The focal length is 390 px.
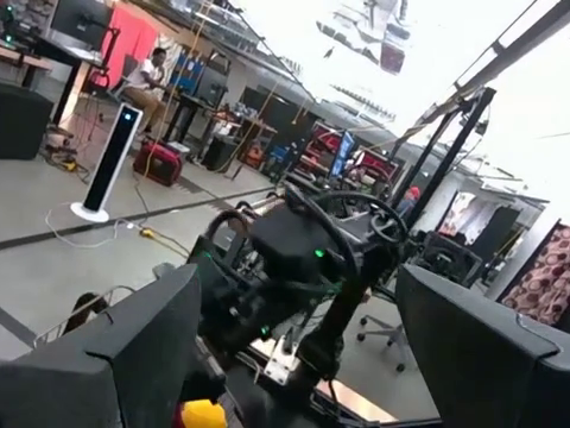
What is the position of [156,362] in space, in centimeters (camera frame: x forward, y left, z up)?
(7.2, 2.5, -2.8)

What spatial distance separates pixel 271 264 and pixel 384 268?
34.9 cm

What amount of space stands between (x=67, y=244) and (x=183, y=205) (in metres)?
1.821

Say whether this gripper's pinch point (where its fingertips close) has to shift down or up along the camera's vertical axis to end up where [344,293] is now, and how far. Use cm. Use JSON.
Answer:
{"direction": "down", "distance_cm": 12.2}

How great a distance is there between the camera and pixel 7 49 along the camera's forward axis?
2.944 m

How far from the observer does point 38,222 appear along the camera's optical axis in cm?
251.8

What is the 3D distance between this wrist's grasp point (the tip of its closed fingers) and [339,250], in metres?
0.272

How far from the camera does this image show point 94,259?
97.25 inches

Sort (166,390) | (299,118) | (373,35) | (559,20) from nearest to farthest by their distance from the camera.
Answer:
(166,390) < (559,20) < (373,35) < (299,118)

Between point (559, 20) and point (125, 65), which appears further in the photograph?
point (125, 65)

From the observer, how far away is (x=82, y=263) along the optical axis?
92.97 inches

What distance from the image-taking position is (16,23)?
3182 mm

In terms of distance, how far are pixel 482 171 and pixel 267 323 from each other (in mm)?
5155

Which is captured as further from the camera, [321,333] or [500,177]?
[500,177]

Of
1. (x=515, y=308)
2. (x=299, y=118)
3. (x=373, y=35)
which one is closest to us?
(x=515, y=308)

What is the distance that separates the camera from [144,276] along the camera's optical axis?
258.9cm

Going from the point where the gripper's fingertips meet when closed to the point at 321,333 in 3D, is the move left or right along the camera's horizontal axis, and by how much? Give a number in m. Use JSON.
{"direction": "right", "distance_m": 0.065}

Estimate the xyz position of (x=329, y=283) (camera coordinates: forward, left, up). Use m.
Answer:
(0.386, -0.044, -0.069)

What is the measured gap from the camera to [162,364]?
0.075m

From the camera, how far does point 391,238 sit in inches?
22.73

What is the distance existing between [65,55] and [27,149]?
0.990m

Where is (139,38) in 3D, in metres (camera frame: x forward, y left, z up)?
(4.568, 1.759, 2.116)

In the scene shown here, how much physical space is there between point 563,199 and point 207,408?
5.143 meters

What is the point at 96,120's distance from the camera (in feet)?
15.697

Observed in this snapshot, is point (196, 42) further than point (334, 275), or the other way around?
point (196, 42)

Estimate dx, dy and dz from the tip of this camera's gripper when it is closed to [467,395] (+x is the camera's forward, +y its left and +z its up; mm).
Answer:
(-33, -31, -16)

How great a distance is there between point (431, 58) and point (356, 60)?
91.9 centimetres
